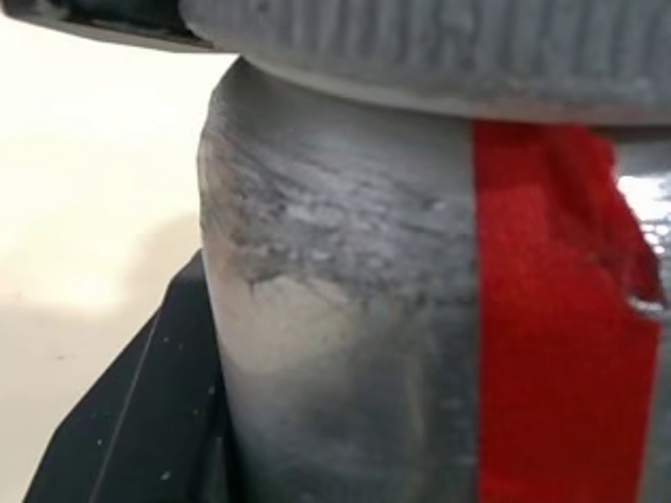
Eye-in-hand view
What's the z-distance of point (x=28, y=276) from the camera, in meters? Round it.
0.35 m
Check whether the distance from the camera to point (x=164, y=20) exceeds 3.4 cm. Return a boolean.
True
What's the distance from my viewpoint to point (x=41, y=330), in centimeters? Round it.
32 cm
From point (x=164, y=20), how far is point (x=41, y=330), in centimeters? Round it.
28 cm
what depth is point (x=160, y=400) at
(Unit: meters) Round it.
0.07 m
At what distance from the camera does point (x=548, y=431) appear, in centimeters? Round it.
6 cm
